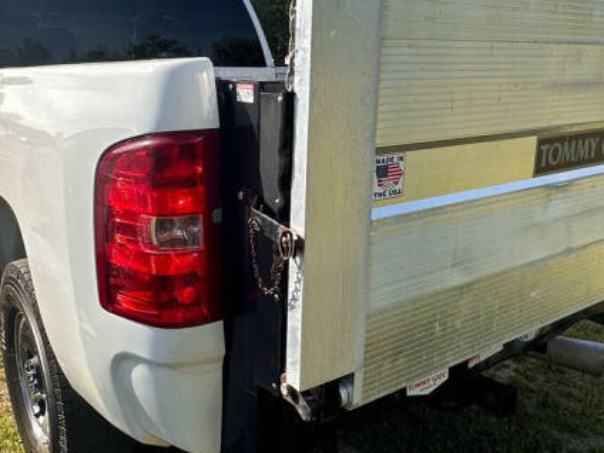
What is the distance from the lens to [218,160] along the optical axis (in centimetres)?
158

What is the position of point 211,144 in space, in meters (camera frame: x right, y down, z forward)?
(-0.23, -0.21, 1.55)

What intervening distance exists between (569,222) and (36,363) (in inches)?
80.3

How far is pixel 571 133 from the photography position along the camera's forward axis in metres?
2.10

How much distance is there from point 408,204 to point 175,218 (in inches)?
24.1

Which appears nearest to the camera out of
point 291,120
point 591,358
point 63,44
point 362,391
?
point 291,120

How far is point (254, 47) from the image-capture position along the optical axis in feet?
13.3

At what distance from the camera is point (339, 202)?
149 centimetres

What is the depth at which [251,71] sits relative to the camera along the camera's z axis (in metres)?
2.73

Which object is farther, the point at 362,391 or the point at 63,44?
the point at 63,44

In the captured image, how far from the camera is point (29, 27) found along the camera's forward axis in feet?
10.6

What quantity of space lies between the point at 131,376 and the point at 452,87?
45.7 inches

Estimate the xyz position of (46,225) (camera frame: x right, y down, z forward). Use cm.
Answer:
(-79, 0, 188)

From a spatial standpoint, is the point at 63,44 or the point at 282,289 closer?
the point at 282,289

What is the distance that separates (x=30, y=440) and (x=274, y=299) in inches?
63.3

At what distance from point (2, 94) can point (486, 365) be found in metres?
2.02

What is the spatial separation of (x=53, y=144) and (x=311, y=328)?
956mm

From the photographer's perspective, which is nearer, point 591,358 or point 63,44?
point 591,358

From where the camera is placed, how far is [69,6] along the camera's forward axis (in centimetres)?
331

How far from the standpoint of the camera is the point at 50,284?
1.92 meters

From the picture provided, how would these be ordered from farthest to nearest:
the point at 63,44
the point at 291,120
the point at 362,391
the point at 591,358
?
the point at 63,44 > the point at 591,358 > the point at 362,391 > the point at 291,120

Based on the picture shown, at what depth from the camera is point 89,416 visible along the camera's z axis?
7.09ft

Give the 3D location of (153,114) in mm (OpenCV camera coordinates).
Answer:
(-366, -275, 1494)
